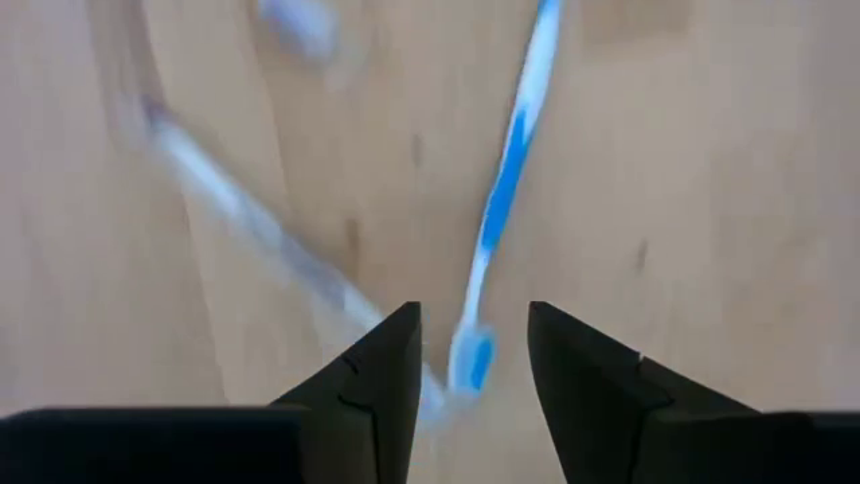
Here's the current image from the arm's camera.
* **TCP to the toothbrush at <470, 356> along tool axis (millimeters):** 73
